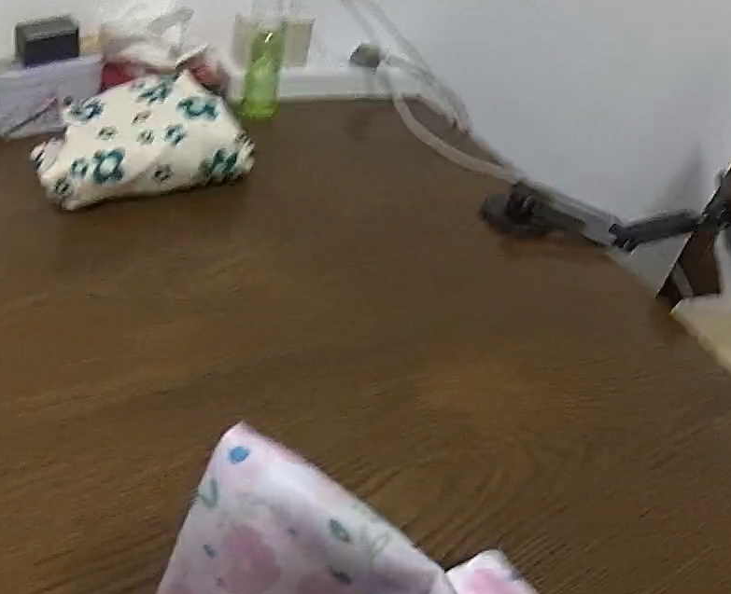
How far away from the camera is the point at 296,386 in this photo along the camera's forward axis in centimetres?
37.7

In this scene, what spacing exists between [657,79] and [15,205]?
2.862 ft

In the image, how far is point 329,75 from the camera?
71.5cm

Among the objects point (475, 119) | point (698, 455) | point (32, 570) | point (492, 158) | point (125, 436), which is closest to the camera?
point (32, 570)

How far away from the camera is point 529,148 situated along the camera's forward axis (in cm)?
94.4

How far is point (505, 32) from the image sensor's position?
81.7 cm

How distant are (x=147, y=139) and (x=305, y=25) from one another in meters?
0.270

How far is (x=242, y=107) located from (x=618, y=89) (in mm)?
562

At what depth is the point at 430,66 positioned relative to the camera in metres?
0.810

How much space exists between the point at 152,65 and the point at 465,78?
39.5 cm

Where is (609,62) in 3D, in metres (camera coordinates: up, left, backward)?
(0.345, -0.325, -0.901)

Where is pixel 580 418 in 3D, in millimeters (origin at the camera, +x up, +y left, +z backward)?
(-69, -126, -391)

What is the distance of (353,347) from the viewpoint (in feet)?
1.342

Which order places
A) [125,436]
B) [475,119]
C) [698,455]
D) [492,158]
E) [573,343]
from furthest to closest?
[475,119], [492,158], [573,343], [698,455], [125,436]

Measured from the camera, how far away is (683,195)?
1131 mm

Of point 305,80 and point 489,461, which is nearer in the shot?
point 489,461

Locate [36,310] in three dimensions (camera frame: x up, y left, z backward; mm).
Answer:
(1, 203, -398)

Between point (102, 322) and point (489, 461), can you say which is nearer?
point (489, 461)

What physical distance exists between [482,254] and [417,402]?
6.91 inches

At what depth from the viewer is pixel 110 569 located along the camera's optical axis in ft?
0.887

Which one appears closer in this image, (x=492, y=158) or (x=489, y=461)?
(x=489, y=461)

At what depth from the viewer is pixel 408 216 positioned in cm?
54.5

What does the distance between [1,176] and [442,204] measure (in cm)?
37.2
